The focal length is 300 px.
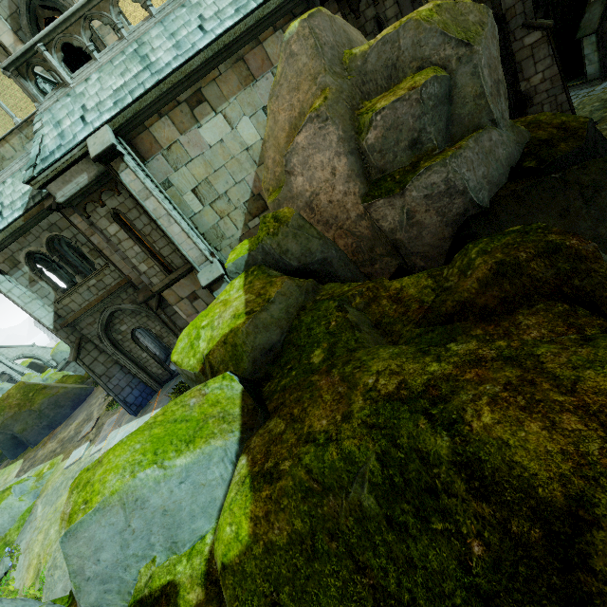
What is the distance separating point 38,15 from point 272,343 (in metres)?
13.5

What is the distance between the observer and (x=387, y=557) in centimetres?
183

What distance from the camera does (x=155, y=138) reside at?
8703mm

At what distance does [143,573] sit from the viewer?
2787 millimetres

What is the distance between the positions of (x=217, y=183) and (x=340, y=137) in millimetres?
4569

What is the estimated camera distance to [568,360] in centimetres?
186

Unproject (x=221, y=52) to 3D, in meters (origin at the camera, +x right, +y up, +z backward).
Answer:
(-2.18, 6.66, -8.05)

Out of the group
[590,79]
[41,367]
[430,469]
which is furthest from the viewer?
[41,367]

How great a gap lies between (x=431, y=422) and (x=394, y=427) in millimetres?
251

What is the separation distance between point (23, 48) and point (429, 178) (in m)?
11.0

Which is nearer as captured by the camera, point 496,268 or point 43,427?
point 496,268

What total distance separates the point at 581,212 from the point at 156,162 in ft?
34.4

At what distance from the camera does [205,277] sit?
9.53m

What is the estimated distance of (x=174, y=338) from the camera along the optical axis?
13.8 m

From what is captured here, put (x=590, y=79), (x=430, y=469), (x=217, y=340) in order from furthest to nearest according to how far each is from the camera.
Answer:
(x=590, y=79)
(x=217, y=340)
(x=430, y=469)

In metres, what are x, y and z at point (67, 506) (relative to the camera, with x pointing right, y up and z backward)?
(-2.29, -1.98, -2.95)

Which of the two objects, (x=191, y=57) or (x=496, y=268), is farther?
(x=191, y=57)

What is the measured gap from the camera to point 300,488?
2.16m

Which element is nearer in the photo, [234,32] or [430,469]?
[430,469]

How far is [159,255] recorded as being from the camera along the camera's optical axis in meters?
9.99

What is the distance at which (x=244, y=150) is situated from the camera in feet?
30.4

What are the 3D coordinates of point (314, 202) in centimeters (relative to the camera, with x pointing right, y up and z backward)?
(26, 243, -731)

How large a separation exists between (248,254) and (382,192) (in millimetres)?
3149
